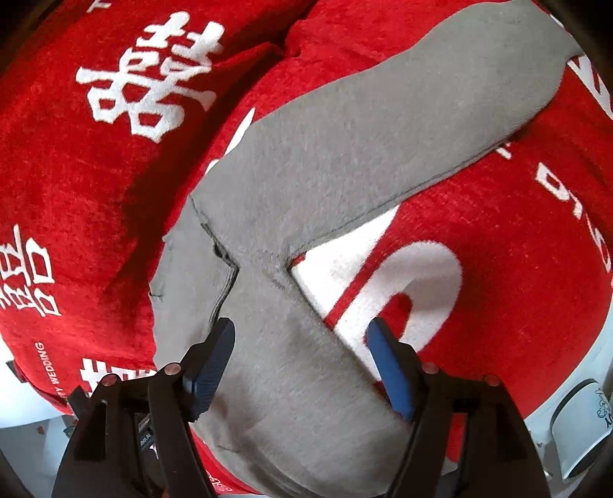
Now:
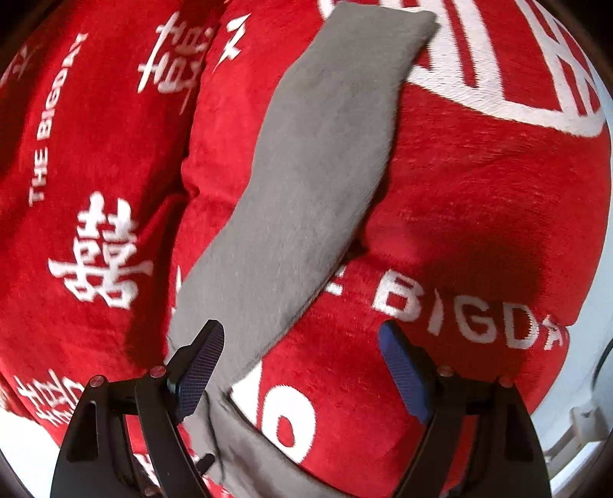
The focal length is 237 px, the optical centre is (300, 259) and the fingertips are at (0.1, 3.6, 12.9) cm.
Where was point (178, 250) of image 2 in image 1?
[258, 93]
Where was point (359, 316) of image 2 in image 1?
[525, 181]
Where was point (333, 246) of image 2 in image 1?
[513, 119]
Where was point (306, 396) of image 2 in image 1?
[457, 256]
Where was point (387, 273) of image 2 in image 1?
[547, 162]
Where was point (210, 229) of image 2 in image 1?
[330, 73]
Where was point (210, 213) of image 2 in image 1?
[330, 63]
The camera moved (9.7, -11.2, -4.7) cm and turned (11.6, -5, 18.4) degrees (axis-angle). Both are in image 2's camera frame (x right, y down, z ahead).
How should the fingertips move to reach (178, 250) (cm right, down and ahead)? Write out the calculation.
In image 1: (258, 93)
Lens distortion: too large to triangulate
Depth ≈ 31.1 cm
Right of the camera ≈ -17.8 cm
Down from the camera ≈ -1.4 cm
From the fingertips = (right, down, depth) - fingertips = (-17.8, -1.4, 31.1) - (0.1, 3.6, 12.9) = (-17.9, -5.0, 18.2) cm
Between the fingers? no
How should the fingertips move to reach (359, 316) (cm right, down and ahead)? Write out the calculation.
In image 1: (525, 181)
Lens distortion: too large to triangulate
Depth ≈ 14.0 cm
Right of the camera ≈ 3.6 cm
Down from the camera ≈ 3.5 cm
From the fingertips = (right, down, depth) - fingertips = (3.6, 3.5, 14.0) - (0.1, 3.6, 12.9) = (3.5, -0.1, 1.1) cm
Between the fingers? maybe
